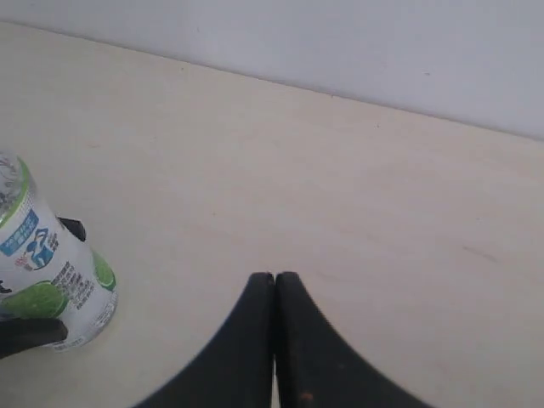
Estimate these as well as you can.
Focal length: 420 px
1. Which one is less deep in the scene, the surface at (300, 314) or the surface at (70, 56)? Use a full sentence.
In the depth comparison of the surface at (300, 314) and the surface at (70, 56), the closer one is the surface at (300, 314).
2. Which lies at a shorter distance from the camera: the surface at (374, 54) or the surface at (102, 72)? Use a full sentence.
Between the surface at (374, 54) and the surface at (102, 72), the one closer to the camera is the surface at (374, 54).
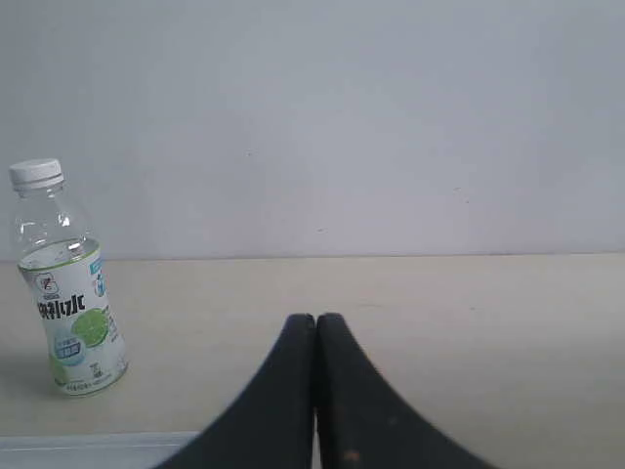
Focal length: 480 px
3. Which one is less deep in the scene, the surface at (39, 447) or the surface at (193, 305)? Use a full sentence.
In the depth comparison of the surface at (39, 447) and the surface at (193, 305), the closer one is the surface at (39, 447).
4. Which lies at a shorter distance from the camera: the surface at (378, 249) or the surface at (609, 317)? Use a full sentence.
Between the surface at (378, 249) and the surface at (609, 317), the one closer to the camera is the surface at (609, 317).
